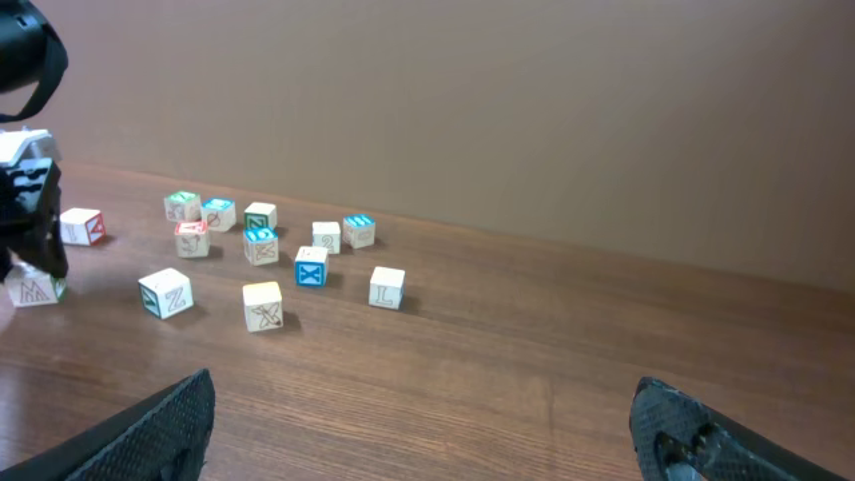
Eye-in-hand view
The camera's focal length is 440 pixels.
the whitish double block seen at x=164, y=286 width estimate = 0.042 meters.
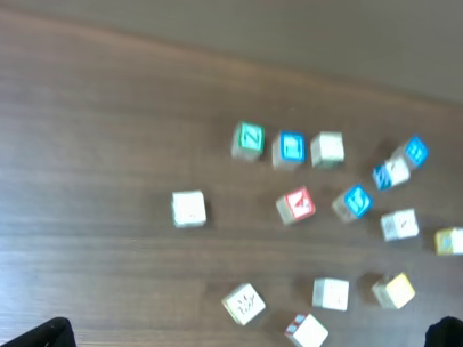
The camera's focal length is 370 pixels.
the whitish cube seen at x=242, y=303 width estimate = 0.033 meters.
